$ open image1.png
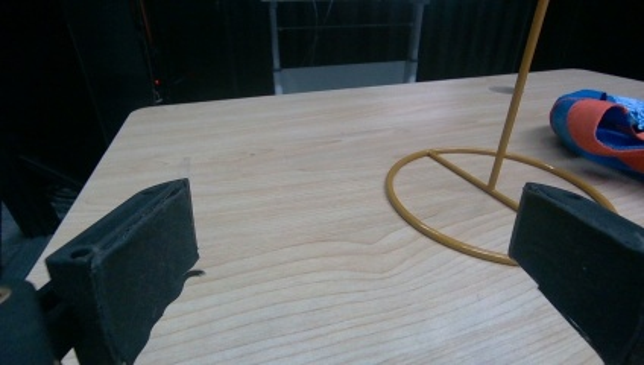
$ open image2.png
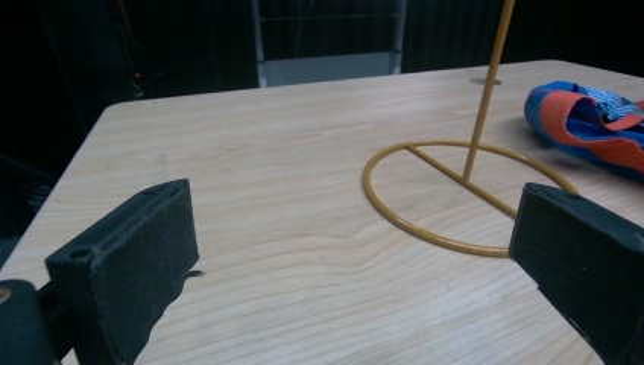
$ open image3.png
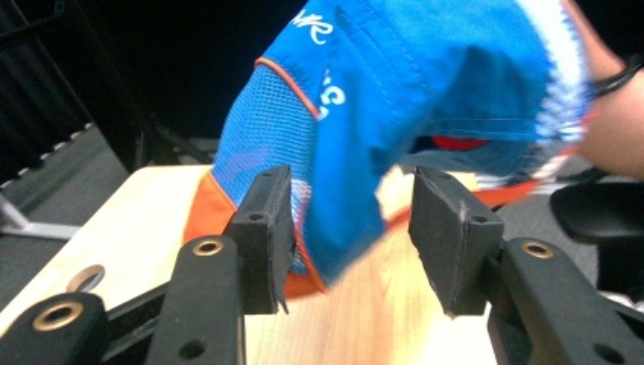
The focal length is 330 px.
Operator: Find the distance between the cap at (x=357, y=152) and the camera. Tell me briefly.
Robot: Depth: 0.142 m.
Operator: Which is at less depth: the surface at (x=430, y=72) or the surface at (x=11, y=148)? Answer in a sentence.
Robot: The surface at (x=430, y=72) is nearer.
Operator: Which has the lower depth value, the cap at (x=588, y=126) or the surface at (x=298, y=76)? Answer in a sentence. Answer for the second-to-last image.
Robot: The cap at (x=588, y=126) is nearer.
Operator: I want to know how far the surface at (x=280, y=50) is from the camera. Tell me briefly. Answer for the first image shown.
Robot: Roughly 1.649 m.
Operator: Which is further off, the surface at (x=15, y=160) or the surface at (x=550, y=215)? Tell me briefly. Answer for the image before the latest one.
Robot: Probably the surface at (x=15, y=160).
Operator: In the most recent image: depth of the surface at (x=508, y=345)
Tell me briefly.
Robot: Roughly 0.067 m.
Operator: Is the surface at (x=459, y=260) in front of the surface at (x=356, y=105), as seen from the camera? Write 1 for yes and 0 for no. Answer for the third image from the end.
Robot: 1
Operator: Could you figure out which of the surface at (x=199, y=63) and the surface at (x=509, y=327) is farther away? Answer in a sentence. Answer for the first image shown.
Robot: The surface at (x=199, y=63) is the more distant one.
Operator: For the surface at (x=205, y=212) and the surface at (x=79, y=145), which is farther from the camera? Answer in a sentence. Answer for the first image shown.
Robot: I'd go with the surface at (x=79, y=145).
